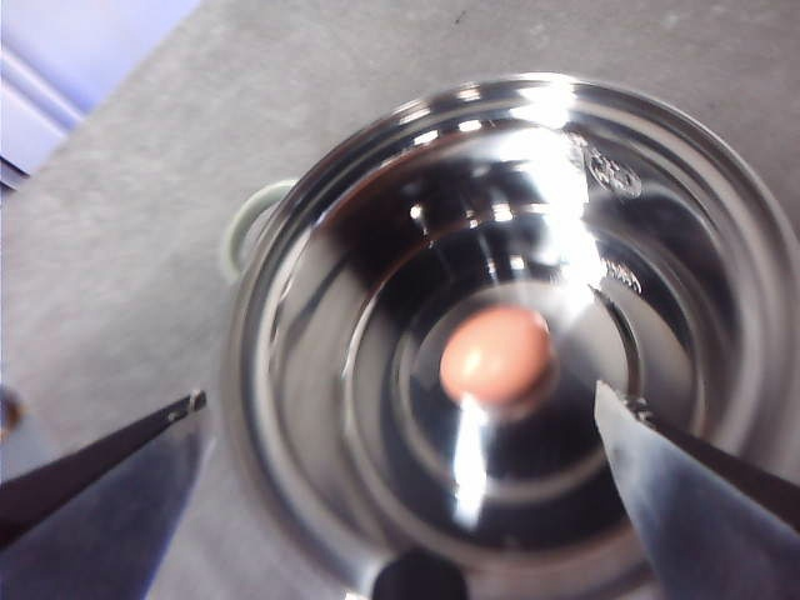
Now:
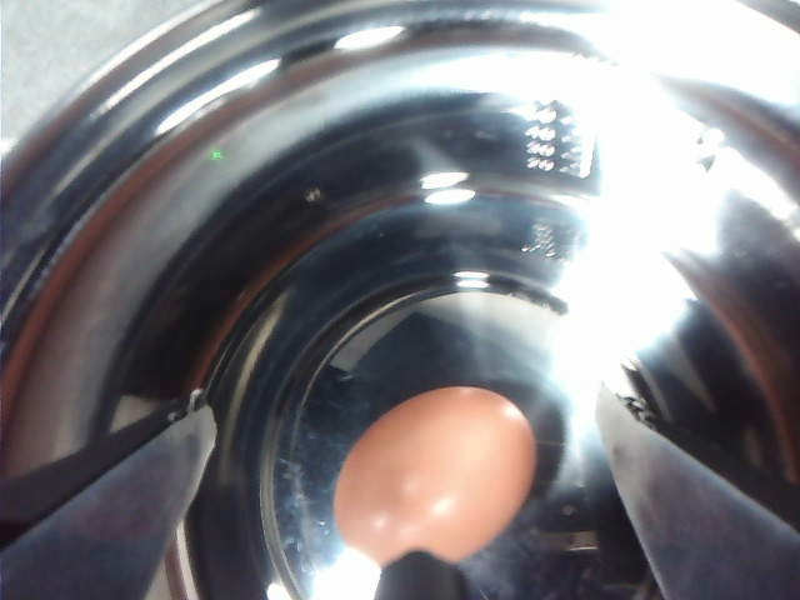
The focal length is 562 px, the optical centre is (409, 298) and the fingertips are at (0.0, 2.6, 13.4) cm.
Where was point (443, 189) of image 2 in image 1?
[505, 216]
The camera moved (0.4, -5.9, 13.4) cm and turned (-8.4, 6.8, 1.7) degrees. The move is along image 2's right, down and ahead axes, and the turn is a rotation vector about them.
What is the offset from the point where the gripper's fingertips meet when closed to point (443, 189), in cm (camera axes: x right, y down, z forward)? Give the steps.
Match in image 1: (505, 216)
Lens distortion: small
With the camera's turn undone = (505, 216) rotated by (8.4, -6.8, -1.7) degrees = (436, 129)
Parallax in y = 129 - 189 = -60 px
Pixels from centre = 129 - 298 = -169 px
Depth = (focal length * move down - pixels from centre * move ahead) / parallax = (562 * (-5.9) - (-169) * 13.4) / (-60) = (-3315.8 - (-2264.6)) / (-60) = -1051.2 / (-60) = 17.5 cm
Right of the camera = (x - centre x) * depth / focal length = (443 - 409) * 17.5 / 562 = 1.1 cm
Down from the camera = (y - centre y) * depth / focal length = (189 - 298) * 17.5 / 562 = -3.4 cm
From the fingertips = (right, down, depth) - fingertips = (1.1, -3.4, 17.5) - (0.0, 2.6, 13.4) = (1.1, -6.0, 4.1) cm
Between the fingers? no
